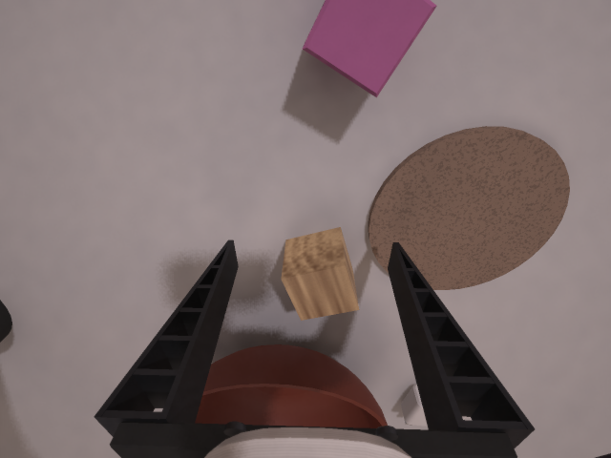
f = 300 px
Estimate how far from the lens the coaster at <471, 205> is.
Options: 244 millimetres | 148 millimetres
148 millimetres
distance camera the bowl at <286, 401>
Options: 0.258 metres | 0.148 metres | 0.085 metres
0.258 metres
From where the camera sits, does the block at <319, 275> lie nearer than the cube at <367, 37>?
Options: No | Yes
No
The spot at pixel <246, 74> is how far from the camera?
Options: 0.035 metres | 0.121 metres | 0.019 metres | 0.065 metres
0.121 metres
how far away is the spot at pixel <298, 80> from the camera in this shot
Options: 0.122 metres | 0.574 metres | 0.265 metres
0.122 metres
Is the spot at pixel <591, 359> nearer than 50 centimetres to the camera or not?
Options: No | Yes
Yes
